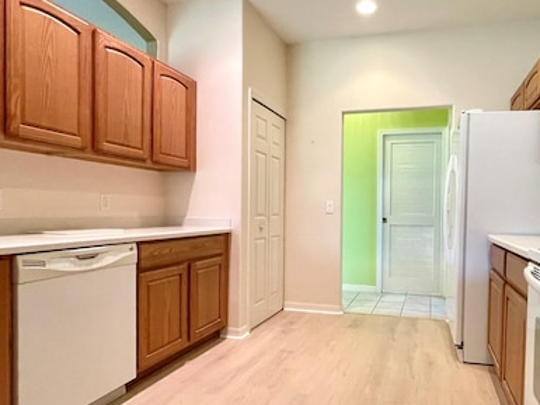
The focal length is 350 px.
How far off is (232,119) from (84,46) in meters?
1.03

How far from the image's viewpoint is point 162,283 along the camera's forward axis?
2.31m

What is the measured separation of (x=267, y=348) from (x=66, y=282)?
1.44 metres

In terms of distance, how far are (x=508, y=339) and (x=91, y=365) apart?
6.77 feet

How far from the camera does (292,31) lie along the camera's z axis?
3.46 metres

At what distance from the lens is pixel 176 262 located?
2435mm

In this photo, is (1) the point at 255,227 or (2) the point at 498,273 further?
(1) the point at 255,227

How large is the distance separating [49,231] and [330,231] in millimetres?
2202

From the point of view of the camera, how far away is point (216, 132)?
302 cm

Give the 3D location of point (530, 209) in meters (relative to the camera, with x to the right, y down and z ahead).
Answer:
(1.72, 0.04, 2.00)

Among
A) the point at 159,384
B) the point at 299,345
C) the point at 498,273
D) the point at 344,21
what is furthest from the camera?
the point at 344,21

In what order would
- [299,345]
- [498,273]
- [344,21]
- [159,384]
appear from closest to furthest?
[498,273], [159,384], [299,345], [344,21]

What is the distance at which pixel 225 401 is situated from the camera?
1938 millimetres

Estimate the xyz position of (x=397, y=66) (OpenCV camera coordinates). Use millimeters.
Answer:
(1257, -1314, 3261)

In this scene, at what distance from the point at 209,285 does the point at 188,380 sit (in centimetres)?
67

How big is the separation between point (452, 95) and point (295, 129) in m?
1.58

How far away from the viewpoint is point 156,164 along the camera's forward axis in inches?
110

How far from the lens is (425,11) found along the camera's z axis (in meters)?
2.85

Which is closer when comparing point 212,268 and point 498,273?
point 498,273

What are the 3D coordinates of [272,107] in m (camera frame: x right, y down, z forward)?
(0.07, -0.90, 3.43)

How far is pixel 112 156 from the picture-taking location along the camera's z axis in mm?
2469

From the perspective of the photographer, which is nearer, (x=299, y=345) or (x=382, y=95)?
(x=299, y=345)

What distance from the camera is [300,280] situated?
3.62 m
